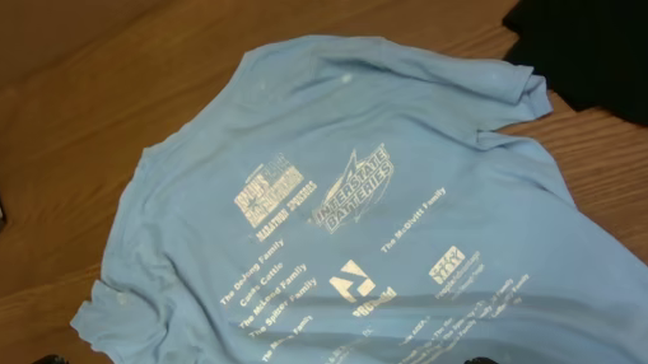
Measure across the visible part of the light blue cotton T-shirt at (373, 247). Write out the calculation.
True size: about 60.6 cm
Endpoints: (109, 242), (629, 252)
Size in the image = sqrt((629 - 109)^2 + (252 - 242)^2) = 520 px
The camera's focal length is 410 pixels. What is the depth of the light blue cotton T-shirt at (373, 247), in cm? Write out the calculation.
Depth = focal length * true size / size in the image = 410 * 60.6 / 520 = 47.8 cm
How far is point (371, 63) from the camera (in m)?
0.506
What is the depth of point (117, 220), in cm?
59.6
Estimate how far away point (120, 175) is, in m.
0.611
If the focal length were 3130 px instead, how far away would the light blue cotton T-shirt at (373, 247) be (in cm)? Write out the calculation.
Depth = focal length * true size / size in the image = 3130 * 60.6 / 520 = 364.8 cm
